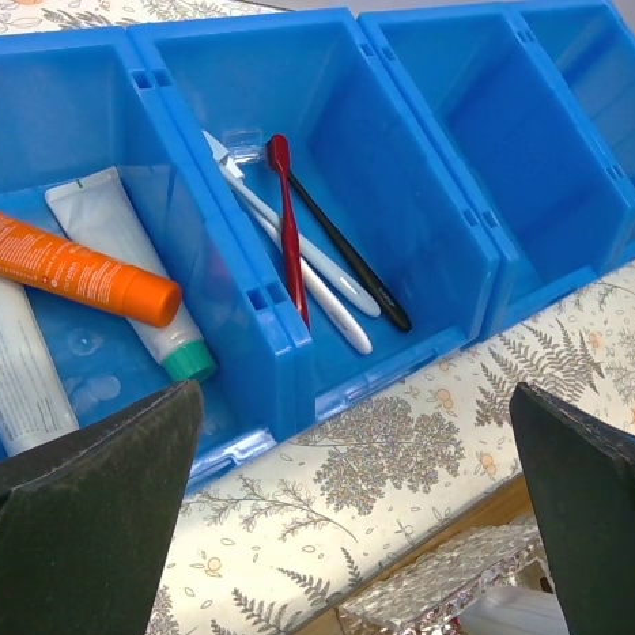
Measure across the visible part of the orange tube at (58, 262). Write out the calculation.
Real size ≈ 3.2 cm
Edge pixels: (50, 291), (66, 239)
Apparent size = √((66 - 50)² + (291 - 239)²) = 54 px
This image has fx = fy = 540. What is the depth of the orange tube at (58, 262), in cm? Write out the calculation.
Depth = focal length × real size / apparent size = 540 × 3.2 / 54 = 32.0 cm
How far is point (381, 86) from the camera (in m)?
0.348
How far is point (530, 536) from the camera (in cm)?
28.1
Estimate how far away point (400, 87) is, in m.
0.357
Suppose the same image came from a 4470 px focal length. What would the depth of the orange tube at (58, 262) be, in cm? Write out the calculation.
Depth = focal length × real size / apparent size = 4470 × 3.2 / 54 = 264.9 cm
